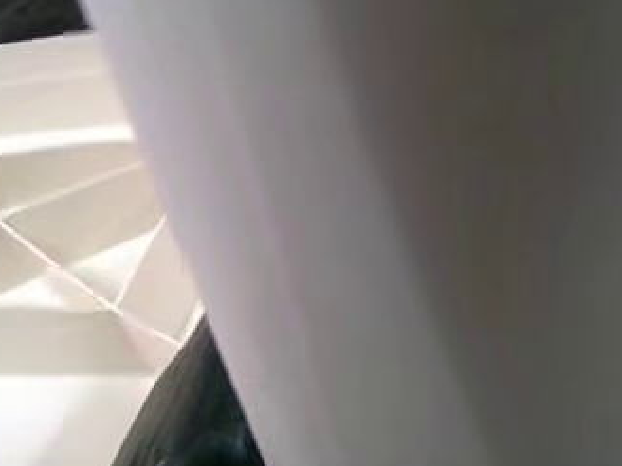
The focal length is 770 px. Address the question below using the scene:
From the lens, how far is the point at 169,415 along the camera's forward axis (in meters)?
0.07

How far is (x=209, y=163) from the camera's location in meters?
0.06

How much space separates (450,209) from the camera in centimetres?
5.1

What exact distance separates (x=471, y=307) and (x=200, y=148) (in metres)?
0.02

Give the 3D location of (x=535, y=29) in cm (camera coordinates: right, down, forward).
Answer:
(1.3, -1.2, 4.3)

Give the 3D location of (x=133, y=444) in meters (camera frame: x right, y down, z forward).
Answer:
(-0.014, 0.017, 0.067)

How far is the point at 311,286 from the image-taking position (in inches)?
2.28

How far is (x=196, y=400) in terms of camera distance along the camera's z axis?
6.7cm

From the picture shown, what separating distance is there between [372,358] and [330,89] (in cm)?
2.2

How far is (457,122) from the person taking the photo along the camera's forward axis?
0.156 feet

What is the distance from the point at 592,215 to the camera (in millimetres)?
50

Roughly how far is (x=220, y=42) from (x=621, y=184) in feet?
0.09

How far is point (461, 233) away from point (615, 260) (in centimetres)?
1.1

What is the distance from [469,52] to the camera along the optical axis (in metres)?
0.04

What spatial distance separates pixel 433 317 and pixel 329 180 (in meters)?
0.01

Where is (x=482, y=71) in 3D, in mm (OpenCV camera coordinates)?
(10, -10, 45)

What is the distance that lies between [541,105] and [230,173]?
22 millimetres

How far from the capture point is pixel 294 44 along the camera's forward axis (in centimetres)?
4.7
